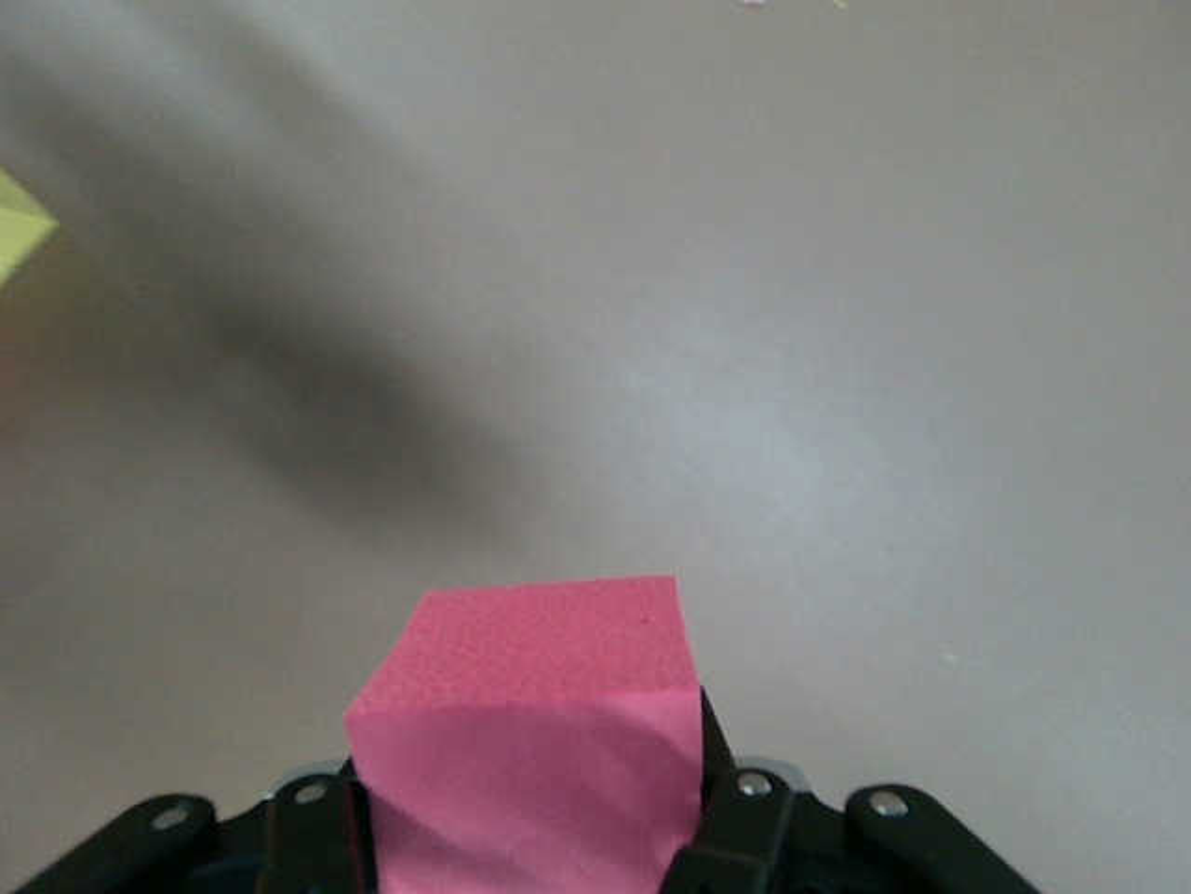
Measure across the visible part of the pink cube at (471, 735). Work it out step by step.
Physical size ≈ 5.7 cm
Opposite edges: (348, 735), (700, 735)
Size in pixels = 700 - 348 = 352 px
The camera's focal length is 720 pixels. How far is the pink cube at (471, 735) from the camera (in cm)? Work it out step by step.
Depth = focal length · physical size / size in pixels = 720 · 5.7 / 352 = 11.7 cm
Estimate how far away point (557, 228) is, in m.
0.368
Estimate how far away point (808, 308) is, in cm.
37.8
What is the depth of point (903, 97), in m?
0.367
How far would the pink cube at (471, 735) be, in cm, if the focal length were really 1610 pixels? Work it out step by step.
Depth = focal length · physical size / size in pixels = 1610 · 5.7 / 352 = 26.1 cm
